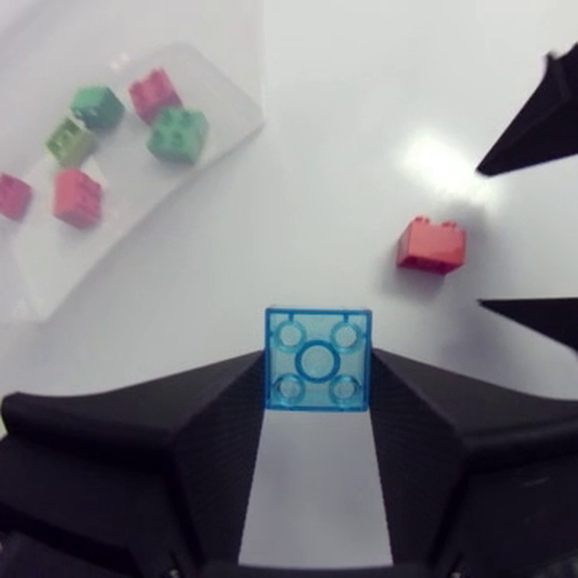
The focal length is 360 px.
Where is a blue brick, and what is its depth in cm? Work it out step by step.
Position in the image: (318, 337)
Opposite edges: (318, 310), (318, 410)
Size in pixels = 410 - 310 = 100 px
Physical size ≈ 3.1 cm
Depth = focal length · physical size / size in pixels = 360 · 3.1 / 100 = 11.2 cm
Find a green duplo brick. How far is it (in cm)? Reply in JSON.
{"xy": [175, 145], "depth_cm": 18.7}
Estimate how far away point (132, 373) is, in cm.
20.4
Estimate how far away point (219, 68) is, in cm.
15.6
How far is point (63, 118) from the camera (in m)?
0.11
